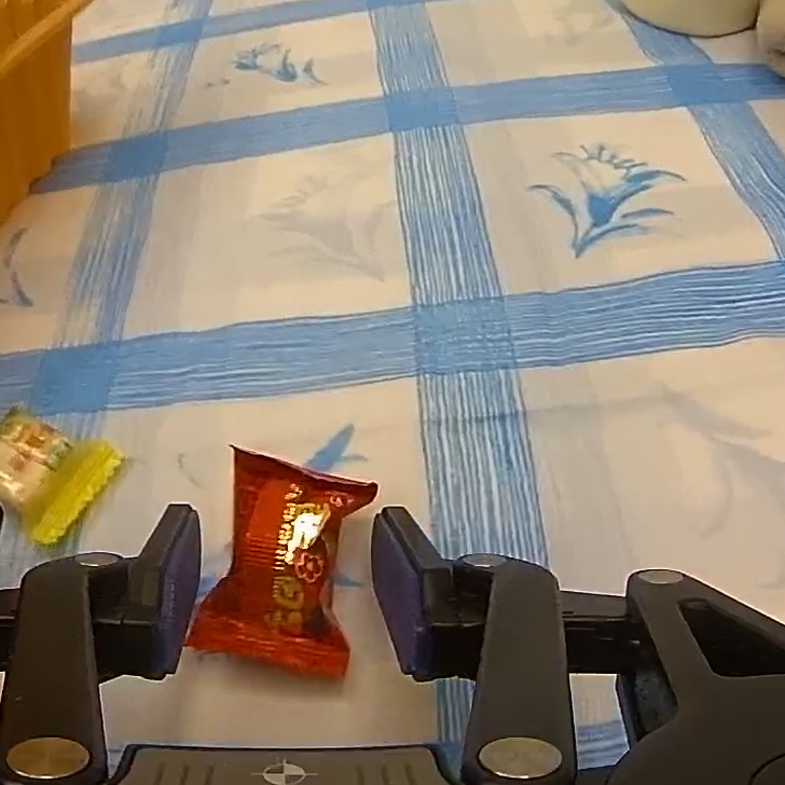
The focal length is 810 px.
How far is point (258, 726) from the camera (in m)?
0.152
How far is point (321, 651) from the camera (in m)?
0.154
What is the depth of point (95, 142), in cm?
32.9
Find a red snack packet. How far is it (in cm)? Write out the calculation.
Position in the image: (270, 610)
Opposite edges: (265, 661), (311, 471)
Apparent span = √((311 − 265)² + (661 − 471)²) = 195 px
True span ≈ 4.1 cm
Depth = focal length × true span ÷ apparent span = 810 × 4.1 ÷ 195 = 17.0 cm
